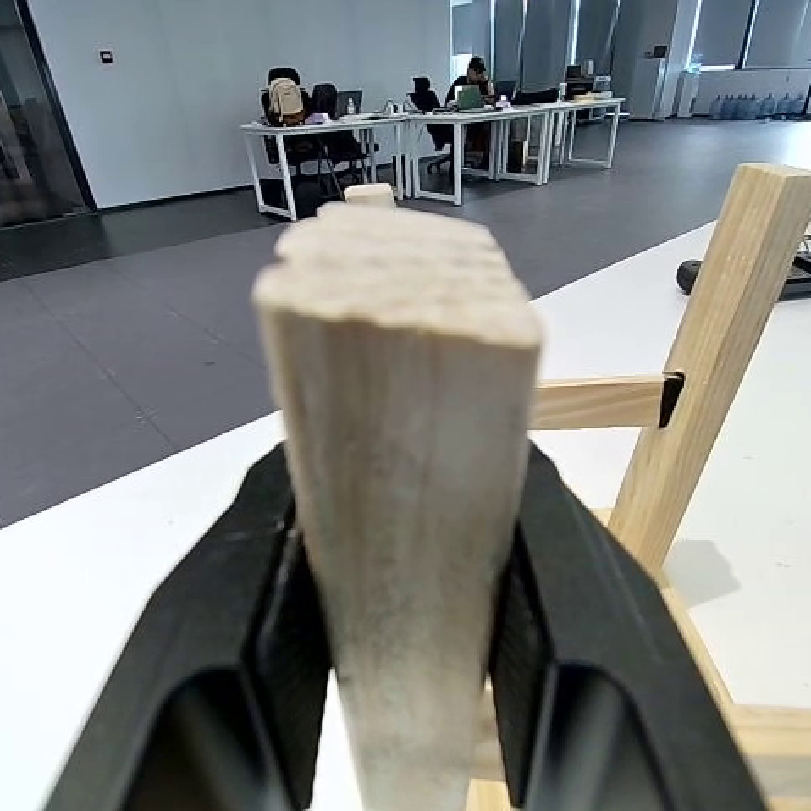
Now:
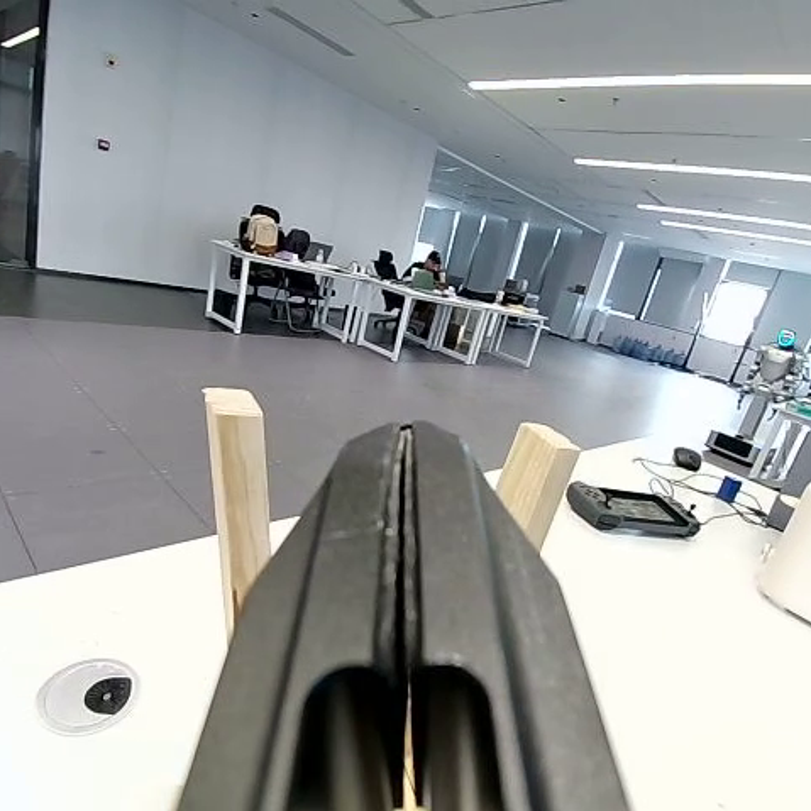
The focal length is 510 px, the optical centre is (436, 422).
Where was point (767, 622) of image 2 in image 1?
out of view
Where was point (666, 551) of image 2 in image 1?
[807, 311]
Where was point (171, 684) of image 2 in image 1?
hidden
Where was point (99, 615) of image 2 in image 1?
hidden
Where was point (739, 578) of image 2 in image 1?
out of view
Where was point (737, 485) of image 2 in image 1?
out of view
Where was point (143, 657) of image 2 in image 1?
hidden
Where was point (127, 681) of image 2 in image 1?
hidden
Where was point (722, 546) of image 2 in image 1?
out of view
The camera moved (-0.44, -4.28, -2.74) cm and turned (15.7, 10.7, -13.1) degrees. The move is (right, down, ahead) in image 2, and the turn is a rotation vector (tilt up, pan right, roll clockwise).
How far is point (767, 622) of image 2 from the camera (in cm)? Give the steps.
Match in image 1: out of view, so can't triangulate
Depth by eye ≈ 60.7 cm
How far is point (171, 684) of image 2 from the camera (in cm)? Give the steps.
Match in image 1: hidden, so can't triangulate
Depth by eye ≈ 31.2 cm
